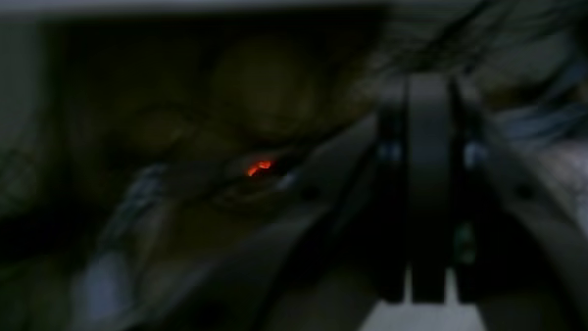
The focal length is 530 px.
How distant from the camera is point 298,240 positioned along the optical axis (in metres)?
0.079

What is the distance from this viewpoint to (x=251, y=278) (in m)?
0.072

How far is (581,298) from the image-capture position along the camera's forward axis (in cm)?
5.9

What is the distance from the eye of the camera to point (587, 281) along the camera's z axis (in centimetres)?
6.2
